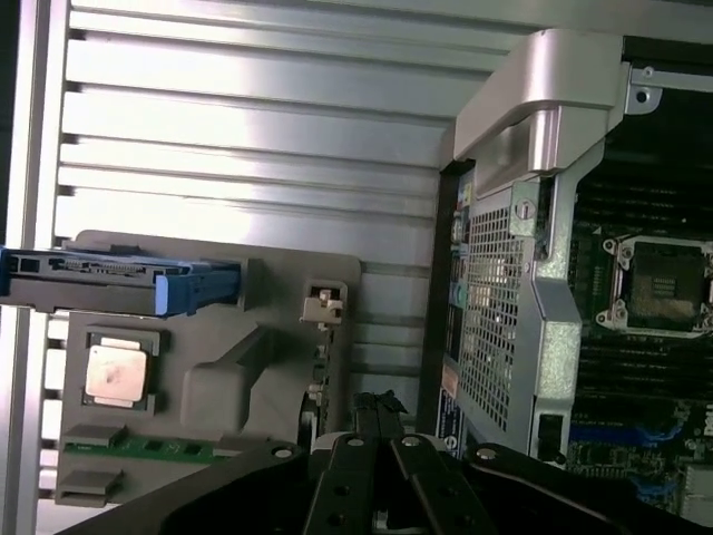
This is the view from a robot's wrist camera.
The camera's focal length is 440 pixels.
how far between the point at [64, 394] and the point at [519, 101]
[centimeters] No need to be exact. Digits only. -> 37
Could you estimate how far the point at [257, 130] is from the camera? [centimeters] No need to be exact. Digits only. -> 34
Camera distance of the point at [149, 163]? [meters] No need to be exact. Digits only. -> 0.34
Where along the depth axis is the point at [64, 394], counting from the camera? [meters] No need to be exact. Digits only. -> 0.33
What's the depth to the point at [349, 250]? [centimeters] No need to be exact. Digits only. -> 35
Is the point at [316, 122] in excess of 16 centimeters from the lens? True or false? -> True.
